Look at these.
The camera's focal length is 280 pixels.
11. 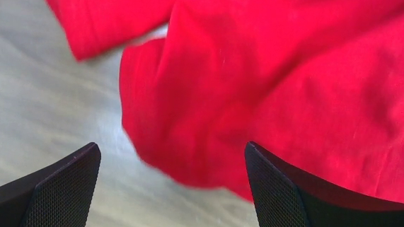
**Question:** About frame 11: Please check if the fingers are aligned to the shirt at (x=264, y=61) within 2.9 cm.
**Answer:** No.

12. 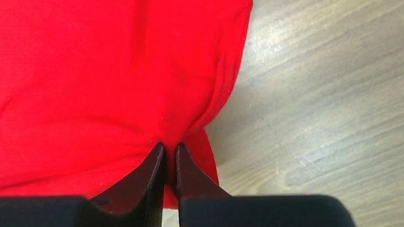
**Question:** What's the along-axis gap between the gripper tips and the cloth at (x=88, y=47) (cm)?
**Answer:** 11.4 cm.

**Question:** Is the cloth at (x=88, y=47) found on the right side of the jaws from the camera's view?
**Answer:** No.

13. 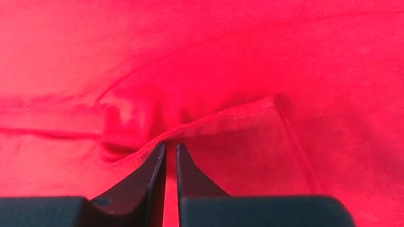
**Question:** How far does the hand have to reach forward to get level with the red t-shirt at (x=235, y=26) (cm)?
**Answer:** 4.6 cm.

